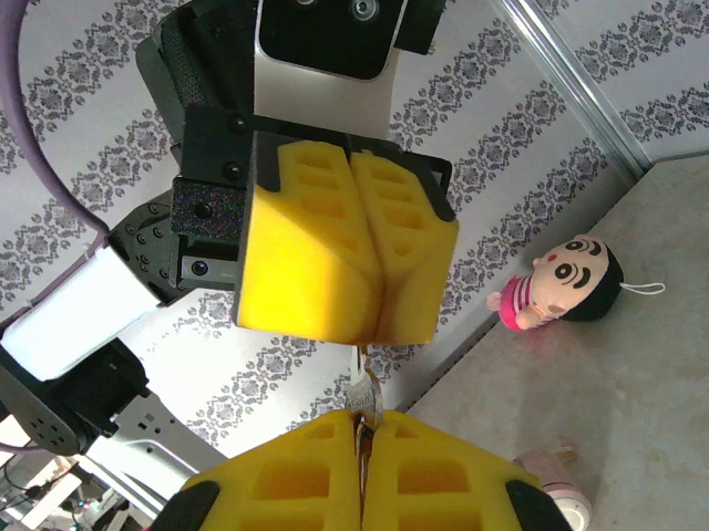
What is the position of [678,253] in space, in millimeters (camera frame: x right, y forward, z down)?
(407, 542, -21)

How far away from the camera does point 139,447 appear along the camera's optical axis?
0.38 m

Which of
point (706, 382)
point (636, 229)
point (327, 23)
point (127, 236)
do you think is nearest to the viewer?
point (327, 23)

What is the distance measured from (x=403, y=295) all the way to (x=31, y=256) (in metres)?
0.78

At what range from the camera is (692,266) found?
51.0 cm

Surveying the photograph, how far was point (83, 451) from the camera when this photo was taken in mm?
365

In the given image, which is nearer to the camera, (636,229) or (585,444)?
(585,444)

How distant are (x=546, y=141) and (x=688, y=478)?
601mm

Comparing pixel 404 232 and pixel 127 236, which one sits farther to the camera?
pixel 127 236

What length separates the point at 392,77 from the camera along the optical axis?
0.14 m

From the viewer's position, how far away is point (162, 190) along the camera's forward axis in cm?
68.6

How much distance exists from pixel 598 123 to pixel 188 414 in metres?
0.88

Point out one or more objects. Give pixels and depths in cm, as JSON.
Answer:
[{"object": "key", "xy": [362, 389], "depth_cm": 9.0}]

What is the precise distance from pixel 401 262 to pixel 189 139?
9.1 centimetres

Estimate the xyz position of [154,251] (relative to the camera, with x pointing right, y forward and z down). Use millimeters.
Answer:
(-125, 270, -12)

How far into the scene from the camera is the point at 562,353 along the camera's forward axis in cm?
56.1

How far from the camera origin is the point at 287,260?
91 mm

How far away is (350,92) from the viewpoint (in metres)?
0.14
